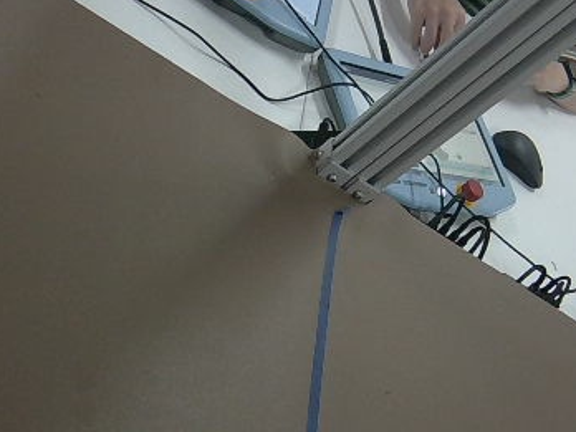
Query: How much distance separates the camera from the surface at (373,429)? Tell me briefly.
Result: Estimated at 605 millimetres.
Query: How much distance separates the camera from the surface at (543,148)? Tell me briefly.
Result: Estimated at 1308 millimetres.
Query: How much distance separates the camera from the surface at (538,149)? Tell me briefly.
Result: Estimated at 1295 millimetres.
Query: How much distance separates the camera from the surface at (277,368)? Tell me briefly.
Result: Estimated at 578 millimetres.
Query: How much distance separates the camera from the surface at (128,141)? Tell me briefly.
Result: Estimated at 600 millimetres.
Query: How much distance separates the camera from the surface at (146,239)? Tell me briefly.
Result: Estimated at 564 millimetres.
